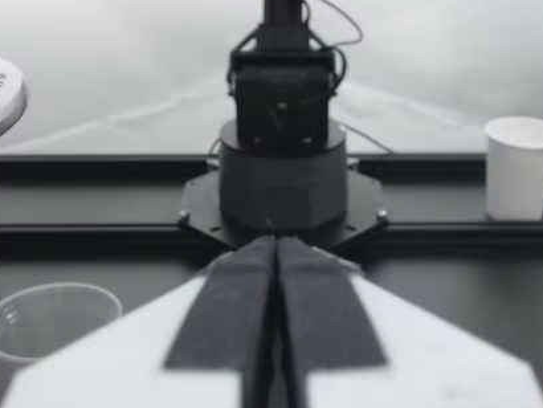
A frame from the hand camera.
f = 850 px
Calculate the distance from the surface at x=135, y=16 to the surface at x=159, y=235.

29.1 centimeters

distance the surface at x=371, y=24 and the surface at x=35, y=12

~37.1 centimeters

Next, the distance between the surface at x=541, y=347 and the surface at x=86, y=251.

Roughly 39.8 centimeters in a straight line.

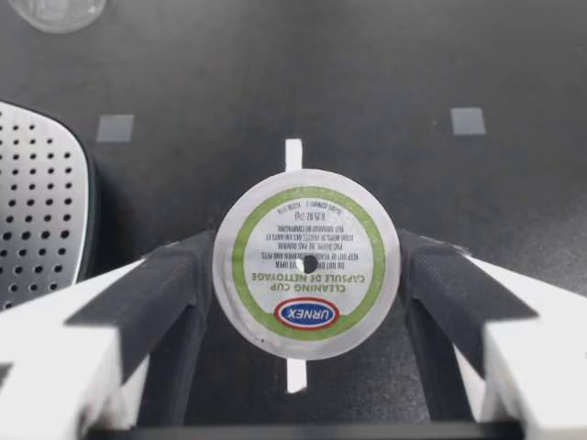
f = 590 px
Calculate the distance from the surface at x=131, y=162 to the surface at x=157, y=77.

6.0 centimeters

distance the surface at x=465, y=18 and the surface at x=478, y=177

~11.4 centimeters

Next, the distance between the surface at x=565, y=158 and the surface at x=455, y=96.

Roughly 7.3 centimeters in a straight line.

